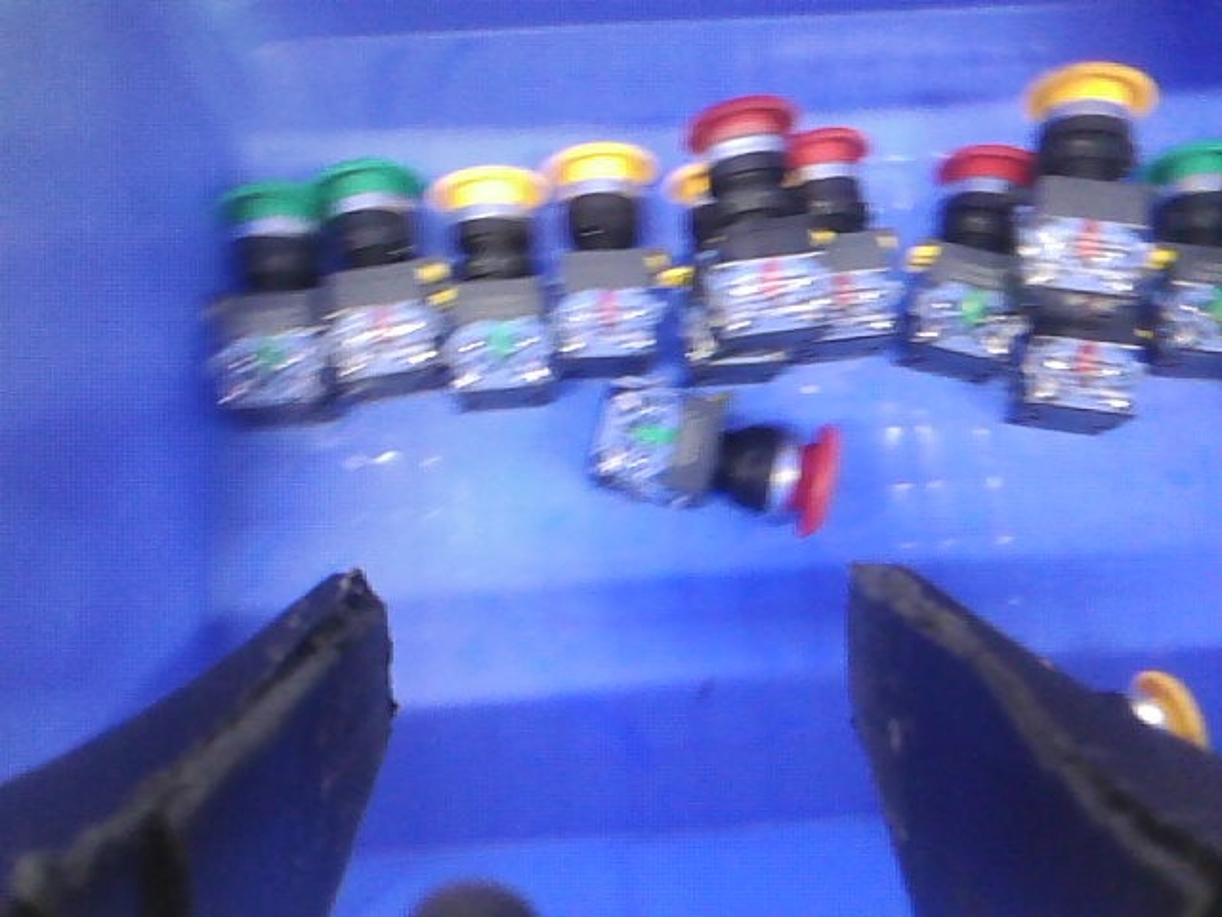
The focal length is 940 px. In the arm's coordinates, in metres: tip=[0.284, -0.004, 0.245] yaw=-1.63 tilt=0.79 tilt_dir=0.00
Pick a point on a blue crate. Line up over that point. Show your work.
Blue crate: at (625, 744)
Going straight down, the gripper lands at: (625, 788)
Error right in the picture ≈ -0.001 m
Error up in the picture ≈ 0.013 m
Picture right, in the arm's axes = (cos(yaw), sin(yaw)) = (cos(-1.63), sin(-1.63)) = (-0.059, -0.998)
Picture up, in the arm's axes = (-sin(yaw), cos(yaw)) = (0.998, -0.059)
Move = error right * picture right + error up * picture up = -0.001 * (-0.059, -0.998) + 0.013 * (0.998, -0.059) = (0.013, 0.000) m
New position = tip + move = (0.284, -0.004) + (0.013, 0.000) = (0.297, -0.004) m
Distance to move = sqrt(0.013^2 + 0.000^2) = 0.013 m
Already lined up (within 0.02 m)? 0.013 < 0.02, so yes
